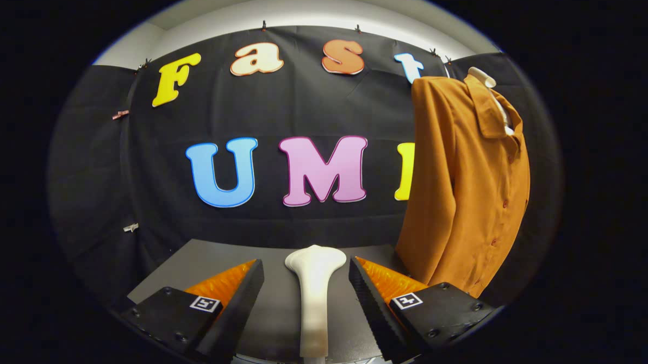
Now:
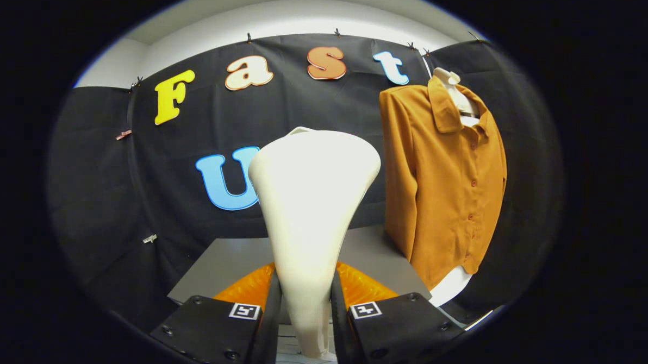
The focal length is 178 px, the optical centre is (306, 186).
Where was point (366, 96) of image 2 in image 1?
[382, 97]
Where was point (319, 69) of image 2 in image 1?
[335, 62]
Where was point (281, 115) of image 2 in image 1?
[287, 106]
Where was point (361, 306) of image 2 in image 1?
on the gripper
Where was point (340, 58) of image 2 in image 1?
[359, 54]
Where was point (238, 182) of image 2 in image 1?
[229, 176]
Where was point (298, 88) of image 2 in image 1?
[309, 79]
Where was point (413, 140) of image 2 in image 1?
[456, 141]
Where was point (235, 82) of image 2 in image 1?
[241, 67]
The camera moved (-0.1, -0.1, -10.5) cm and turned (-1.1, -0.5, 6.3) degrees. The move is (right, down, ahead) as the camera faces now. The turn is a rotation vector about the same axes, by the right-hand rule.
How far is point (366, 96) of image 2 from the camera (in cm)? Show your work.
Match in image 1: (382, 97)
Lens distortion: too large to triangulate
Depth by eye ≈ 76.3 cm
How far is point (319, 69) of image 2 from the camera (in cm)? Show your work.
Match in image 1: (335, 62)
Lens distortion: too large to triangulate
Depth by eye ≈ 70.7 cm
